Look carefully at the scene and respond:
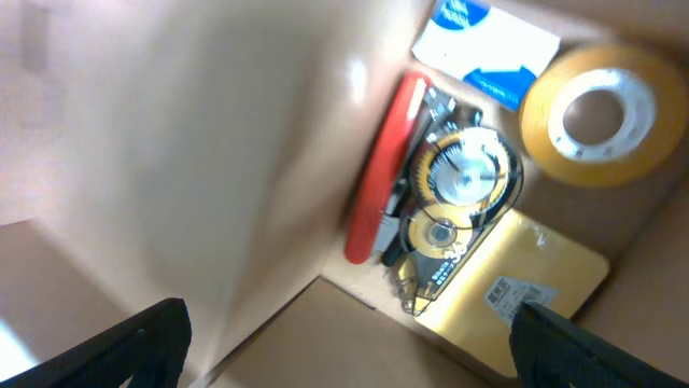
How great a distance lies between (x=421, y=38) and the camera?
0.534ft

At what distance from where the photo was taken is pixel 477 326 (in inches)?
7.24

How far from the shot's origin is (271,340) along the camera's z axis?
17.5 cm

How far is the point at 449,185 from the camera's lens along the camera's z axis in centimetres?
15.6

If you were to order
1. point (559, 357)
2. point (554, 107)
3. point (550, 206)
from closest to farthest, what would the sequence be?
point (559, 357) → point (554, 107) → point (550, 206)

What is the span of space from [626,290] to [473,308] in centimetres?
6.7

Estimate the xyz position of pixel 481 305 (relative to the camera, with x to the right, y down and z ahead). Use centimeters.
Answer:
(7.0, 5.7, 18.0)

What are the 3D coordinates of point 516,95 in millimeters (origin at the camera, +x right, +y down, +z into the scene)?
(74, -43, 152)

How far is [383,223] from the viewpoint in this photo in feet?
0.61

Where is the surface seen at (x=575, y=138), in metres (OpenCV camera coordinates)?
(0.099, -0.024, 0.150)

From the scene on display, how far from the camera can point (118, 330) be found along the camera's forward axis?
0.236 ft

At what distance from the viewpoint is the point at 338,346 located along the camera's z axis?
186 mm

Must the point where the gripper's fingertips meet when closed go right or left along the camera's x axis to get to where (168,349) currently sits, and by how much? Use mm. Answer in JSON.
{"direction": "left", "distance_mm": 43}

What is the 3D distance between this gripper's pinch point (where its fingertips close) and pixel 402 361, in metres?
0.12

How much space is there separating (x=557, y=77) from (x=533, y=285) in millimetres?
96

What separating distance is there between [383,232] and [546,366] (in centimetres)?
11.3

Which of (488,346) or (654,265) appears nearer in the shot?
(654,265)

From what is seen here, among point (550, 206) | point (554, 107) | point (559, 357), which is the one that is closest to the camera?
point (559, 357)

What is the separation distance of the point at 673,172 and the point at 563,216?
0.04 m

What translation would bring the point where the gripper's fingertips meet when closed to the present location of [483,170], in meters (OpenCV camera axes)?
(0.060, -0.044, 0.056)

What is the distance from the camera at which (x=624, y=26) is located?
0.14 m

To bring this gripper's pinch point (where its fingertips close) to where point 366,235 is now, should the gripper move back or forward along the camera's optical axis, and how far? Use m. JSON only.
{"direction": "forward", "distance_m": 0.095}

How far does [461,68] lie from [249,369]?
0.17 meters

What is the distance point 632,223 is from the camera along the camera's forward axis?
6.11 inches

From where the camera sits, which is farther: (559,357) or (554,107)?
(554,107)

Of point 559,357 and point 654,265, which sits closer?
point 559,357

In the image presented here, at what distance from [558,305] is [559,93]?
0.325ft
